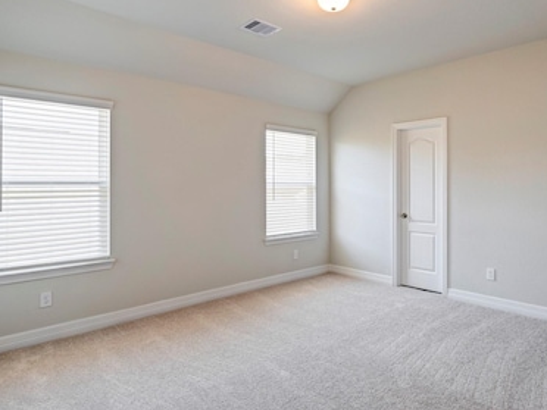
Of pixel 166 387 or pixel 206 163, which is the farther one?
pixel 206 163

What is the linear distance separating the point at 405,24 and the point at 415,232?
8.70 feet

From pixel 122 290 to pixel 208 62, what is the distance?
252 cm

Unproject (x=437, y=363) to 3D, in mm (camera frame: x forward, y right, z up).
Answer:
(2958, 1295, -1234)

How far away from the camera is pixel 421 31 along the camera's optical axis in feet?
11.5

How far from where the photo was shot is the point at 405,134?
5000mm

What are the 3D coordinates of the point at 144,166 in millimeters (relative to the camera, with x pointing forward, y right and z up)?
(4300, -1297, 416)

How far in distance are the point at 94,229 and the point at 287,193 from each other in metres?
2.46

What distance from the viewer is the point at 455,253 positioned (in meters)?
4.45

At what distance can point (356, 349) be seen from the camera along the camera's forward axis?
3.30 m

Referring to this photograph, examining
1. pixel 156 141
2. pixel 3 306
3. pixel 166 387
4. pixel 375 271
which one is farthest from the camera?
pixel 375 271

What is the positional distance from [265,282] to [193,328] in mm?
1521

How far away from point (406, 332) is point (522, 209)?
72.1 inches

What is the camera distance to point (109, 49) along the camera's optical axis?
3.79m

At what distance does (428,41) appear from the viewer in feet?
12.3

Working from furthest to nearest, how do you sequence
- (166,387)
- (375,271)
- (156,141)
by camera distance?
1. (375,271)
2. (156,141)
3. (166,387)

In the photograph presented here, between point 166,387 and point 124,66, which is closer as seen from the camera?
point 166,387

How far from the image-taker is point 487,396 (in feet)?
8.11

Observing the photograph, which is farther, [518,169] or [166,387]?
[518,169]

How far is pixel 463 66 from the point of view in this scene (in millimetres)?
4223

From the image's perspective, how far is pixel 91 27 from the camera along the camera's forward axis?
354cm

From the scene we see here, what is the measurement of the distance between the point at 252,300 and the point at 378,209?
2095 mm

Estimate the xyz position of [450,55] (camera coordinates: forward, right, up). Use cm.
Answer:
(410, 203, 171)
